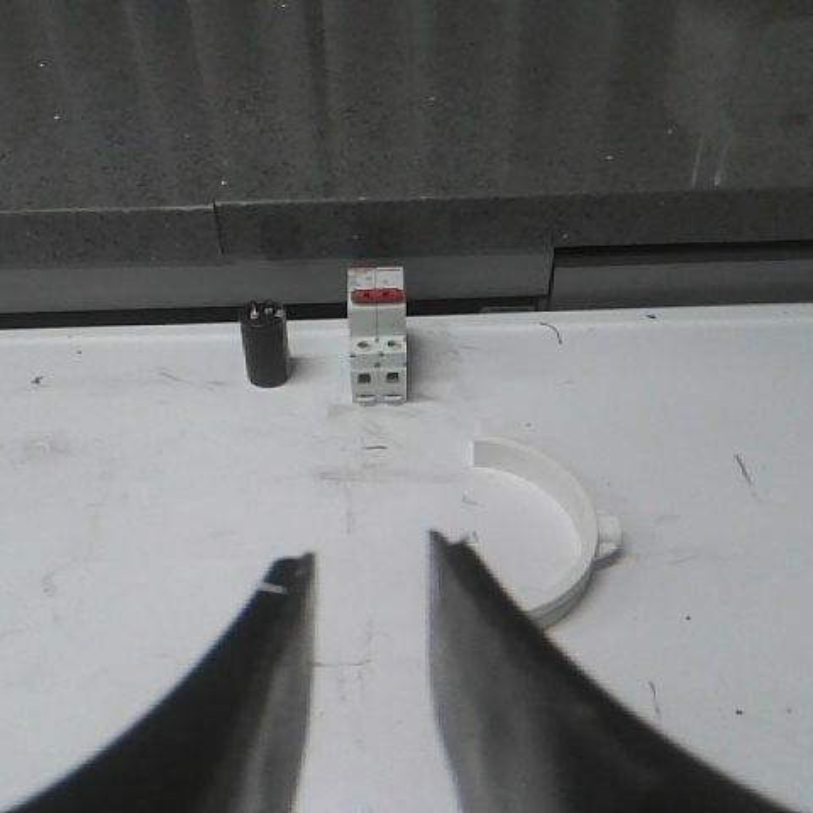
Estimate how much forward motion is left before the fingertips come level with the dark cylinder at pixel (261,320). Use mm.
397

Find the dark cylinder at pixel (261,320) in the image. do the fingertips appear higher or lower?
lower

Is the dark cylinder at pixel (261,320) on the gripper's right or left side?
left

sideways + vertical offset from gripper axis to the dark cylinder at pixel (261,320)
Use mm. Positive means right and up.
(-67, -71)

